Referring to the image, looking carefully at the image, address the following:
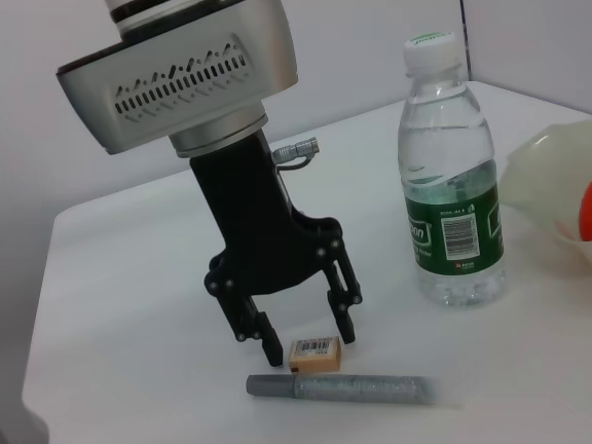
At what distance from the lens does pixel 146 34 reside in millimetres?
268

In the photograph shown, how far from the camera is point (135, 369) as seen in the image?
0.450 meters

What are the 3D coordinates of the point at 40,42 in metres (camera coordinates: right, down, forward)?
(-0.296, -0.208, 0.729)

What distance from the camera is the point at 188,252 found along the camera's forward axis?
0.602m

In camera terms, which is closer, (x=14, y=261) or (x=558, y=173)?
(x=558, y=173)

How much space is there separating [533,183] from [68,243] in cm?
48.7

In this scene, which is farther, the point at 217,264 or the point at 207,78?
the point at 217,264

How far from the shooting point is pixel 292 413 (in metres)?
0.372

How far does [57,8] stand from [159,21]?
1.715 feet

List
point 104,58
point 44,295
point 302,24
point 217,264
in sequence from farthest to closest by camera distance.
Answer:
point 302,24 > point 44,295 > point 217,264 > point 104,58

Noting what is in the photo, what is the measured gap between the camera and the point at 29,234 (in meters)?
0.812

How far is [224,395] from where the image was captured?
401 mm

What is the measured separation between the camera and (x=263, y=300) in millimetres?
492

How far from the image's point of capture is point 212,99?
10.88 inches

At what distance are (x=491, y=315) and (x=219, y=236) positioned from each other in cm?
29.4

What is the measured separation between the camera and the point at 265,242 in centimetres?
34.1

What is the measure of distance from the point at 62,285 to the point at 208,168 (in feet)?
1.145

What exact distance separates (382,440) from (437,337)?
0.297 feet

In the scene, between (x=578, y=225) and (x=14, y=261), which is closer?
(x=578, y=225)

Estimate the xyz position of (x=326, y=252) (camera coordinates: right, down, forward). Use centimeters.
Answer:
(1.7, 1.7, 35.3)

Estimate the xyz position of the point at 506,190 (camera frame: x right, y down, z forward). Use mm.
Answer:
(153, -23, 455)

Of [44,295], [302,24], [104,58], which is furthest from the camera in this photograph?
[302,24]

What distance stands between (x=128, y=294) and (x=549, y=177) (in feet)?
1.205
